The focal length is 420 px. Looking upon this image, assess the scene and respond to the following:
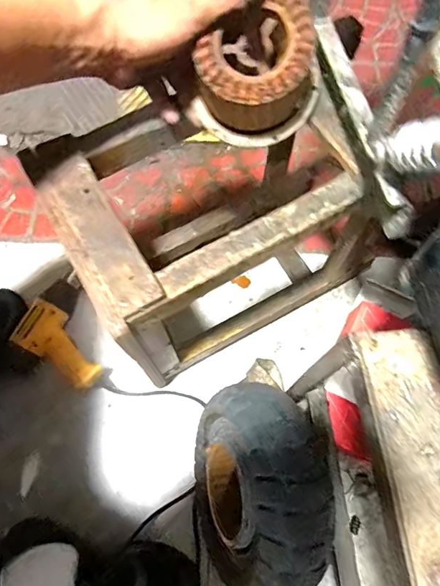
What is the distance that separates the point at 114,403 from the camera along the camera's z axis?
2.224 ft

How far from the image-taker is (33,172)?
42.7 cm

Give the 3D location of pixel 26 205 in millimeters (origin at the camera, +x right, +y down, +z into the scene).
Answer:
(-367, -162, 797)

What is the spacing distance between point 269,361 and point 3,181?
0.615 meters

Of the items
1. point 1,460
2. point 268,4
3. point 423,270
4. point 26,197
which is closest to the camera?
point 423,270

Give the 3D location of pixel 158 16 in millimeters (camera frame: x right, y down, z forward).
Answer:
(-52, -229, 369)

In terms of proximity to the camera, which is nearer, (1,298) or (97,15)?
(97,15)

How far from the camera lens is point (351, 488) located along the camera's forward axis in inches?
24.82

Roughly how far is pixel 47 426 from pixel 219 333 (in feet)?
1.055

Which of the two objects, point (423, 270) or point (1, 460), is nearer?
point (423, 270)

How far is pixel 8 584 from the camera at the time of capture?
0.458 metres

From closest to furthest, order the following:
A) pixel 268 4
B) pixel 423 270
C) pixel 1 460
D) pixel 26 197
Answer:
pixel 423 270 < pixel 268 4 < pixel 1 460 < pixel 26 197

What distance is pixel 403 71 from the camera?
31.3 centimetres

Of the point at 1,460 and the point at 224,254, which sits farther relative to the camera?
the point at 1,460

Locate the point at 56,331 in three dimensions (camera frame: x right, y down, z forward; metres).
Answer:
(-0.263, 0.063, 0.662)

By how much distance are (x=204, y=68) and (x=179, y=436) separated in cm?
54.8

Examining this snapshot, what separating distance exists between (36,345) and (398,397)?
536mm

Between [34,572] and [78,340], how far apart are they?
342 mm

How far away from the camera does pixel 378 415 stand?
1.040 feet

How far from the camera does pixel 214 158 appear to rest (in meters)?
0.872

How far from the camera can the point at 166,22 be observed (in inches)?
14.61

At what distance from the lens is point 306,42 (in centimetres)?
37.6

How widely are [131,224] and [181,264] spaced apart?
420 millimetres
